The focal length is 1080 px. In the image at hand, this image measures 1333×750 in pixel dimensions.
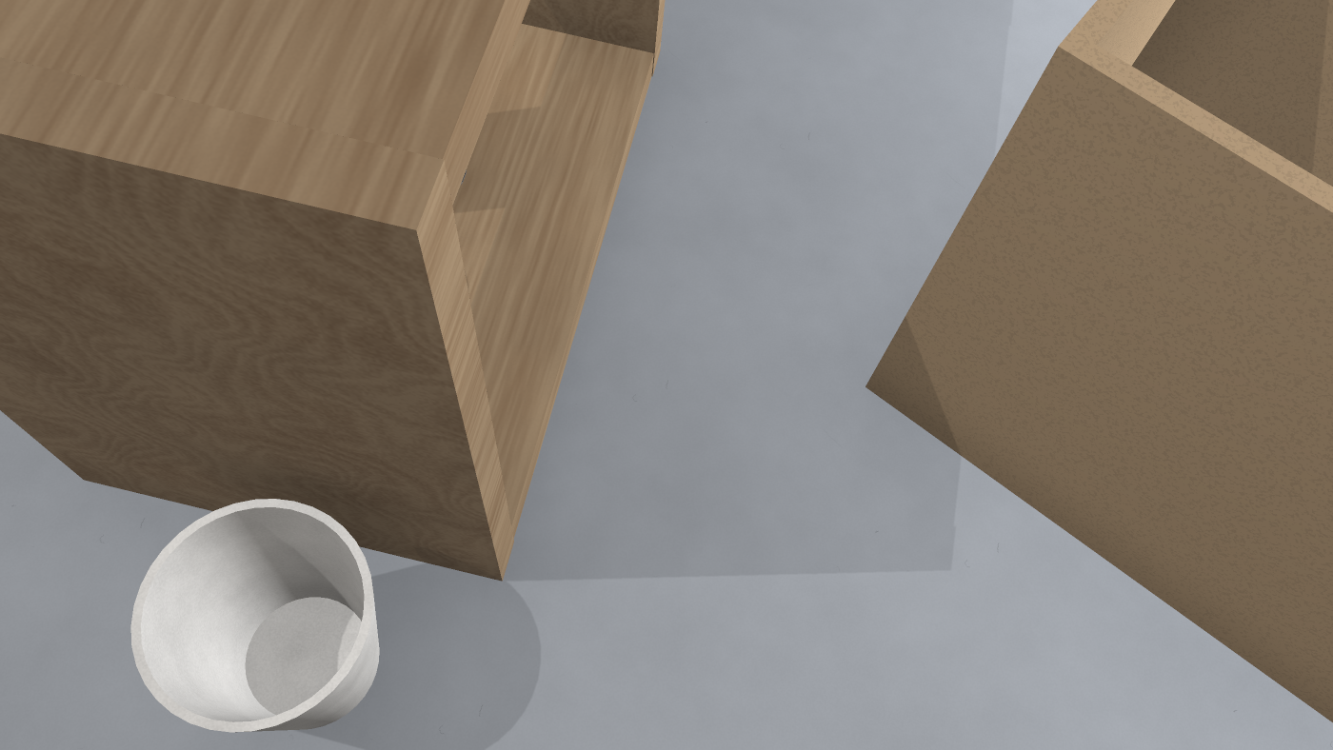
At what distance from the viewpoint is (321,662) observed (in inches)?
16.48

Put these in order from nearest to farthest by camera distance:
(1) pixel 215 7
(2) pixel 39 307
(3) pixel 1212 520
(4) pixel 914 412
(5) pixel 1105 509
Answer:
1. (1) pixel 215 7
2. (2) pixel 39 307
3. (3) pixel 1212 520
4. (5) pixel 1105 509
5. (4) pixel 914 412

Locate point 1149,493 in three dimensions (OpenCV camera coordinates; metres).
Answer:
(0.183, 0.045, 0.411)

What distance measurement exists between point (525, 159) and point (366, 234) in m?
0.31

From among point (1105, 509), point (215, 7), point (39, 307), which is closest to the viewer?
point (215, 7)

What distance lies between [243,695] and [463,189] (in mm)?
236

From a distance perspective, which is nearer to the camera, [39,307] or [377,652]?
[39,307]

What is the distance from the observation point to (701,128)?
0.55 meters

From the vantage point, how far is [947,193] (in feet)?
1.78

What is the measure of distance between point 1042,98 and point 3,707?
42.2cm

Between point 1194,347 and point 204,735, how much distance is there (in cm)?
37.6

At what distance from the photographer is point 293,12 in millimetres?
229

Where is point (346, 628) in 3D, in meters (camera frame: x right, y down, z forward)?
(-0.126, 0.099, 0.425)

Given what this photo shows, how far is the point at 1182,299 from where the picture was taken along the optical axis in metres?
0.33

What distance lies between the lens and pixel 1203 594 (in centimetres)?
43.6

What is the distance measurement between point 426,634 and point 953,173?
0.34m

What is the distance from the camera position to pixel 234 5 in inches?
9.01

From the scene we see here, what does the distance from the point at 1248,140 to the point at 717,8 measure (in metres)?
0.35

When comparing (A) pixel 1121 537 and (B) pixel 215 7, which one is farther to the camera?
(A) pixel 1121 537

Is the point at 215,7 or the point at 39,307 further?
the point at 39,307

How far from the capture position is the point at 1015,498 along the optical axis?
1.554ft

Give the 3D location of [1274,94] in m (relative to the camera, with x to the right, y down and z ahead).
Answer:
(0.267, -0.123, 0.476)

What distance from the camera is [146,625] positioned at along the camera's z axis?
1.142 feet
